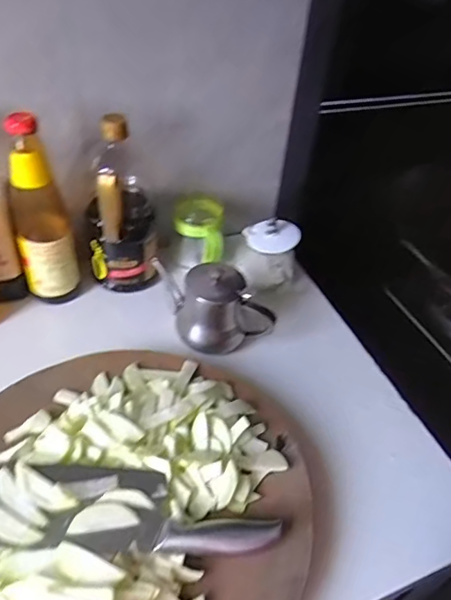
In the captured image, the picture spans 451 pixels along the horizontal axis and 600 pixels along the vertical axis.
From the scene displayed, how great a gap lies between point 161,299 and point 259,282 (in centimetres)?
15.9

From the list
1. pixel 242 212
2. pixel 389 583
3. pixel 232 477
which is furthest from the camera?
pixel 242 212

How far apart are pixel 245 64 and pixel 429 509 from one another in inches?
23.96

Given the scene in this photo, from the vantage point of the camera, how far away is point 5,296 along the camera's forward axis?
738 millimetres

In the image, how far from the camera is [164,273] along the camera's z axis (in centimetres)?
70.2

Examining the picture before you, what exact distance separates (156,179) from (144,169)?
2.7 centimetres

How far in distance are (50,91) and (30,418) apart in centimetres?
42.2

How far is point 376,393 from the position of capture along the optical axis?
68.4cm

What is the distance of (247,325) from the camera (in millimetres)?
709

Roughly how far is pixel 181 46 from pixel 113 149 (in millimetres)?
158

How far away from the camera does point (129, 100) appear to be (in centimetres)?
69.2

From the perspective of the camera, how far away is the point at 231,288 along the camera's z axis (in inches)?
26.11

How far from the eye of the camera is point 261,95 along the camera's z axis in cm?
71.4

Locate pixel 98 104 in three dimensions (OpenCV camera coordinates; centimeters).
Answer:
(-17.6, -27.2, 68.9)

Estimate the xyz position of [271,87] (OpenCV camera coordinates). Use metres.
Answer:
(0.066, -0.305, 0.710)

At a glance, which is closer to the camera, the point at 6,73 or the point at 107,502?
the point at 107,502

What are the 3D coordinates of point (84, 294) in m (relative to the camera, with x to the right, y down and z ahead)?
(-0.218, -0.009, 0.771)

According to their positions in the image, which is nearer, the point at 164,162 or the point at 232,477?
the point at 232,477

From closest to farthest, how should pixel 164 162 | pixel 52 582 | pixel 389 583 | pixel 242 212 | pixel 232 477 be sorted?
pixel 52 582, pixel 232 477, pixel 389 583, pixel 164 162, pixel 242 212

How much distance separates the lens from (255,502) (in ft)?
1.655

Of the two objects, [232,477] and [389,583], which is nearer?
[232,477]

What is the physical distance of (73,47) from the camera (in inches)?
24.94

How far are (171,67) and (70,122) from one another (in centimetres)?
16.0
